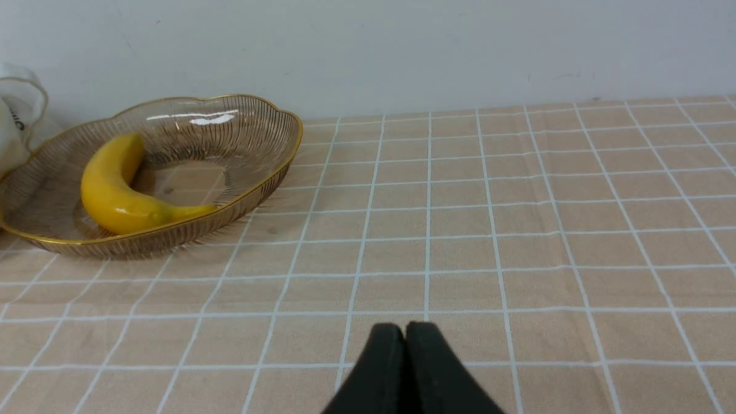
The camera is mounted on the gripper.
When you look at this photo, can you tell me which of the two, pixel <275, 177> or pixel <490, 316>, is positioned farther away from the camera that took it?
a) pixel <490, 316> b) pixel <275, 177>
b) pixel <275, 177>
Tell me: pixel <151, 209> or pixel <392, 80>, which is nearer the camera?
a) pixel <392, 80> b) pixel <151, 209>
b) pixel <151, 209>
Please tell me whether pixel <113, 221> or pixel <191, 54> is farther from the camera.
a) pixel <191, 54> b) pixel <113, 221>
a) pixel <191, 54>
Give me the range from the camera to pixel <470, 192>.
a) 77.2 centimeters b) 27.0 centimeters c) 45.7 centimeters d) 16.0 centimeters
c) 45.7 centimeters
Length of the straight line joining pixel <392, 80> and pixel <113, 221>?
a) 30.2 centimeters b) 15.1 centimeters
a) 30.2 centimeters
